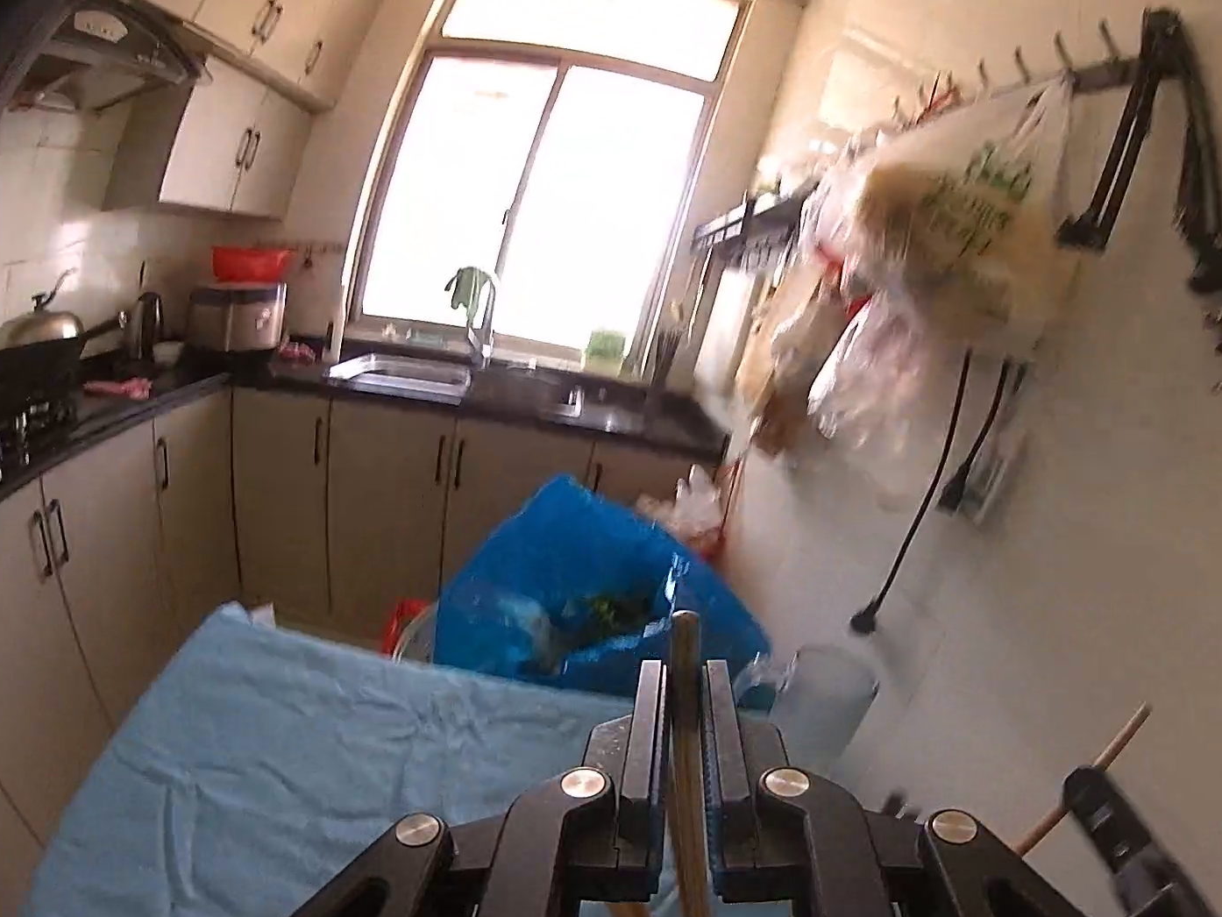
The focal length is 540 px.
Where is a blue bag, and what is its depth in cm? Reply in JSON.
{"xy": [512, 614], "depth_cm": 71.6}
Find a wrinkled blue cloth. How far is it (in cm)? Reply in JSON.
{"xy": [273, 752], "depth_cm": 32.8}
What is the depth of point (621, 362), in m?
1.870
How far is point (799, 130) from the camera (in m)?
1.257
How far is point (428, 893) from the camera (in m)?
0.055
